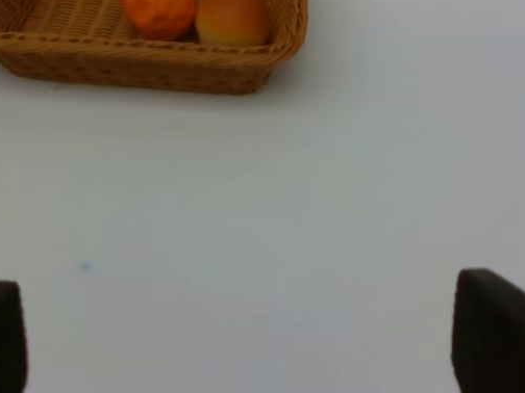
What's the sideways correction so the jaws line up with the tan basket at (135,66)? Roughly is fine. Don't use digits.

left six centimetres

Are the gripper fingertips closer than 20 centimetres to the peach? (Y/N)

N

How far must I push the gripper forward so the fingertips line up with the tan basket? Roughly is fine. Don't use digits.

thirty-seven centimetres

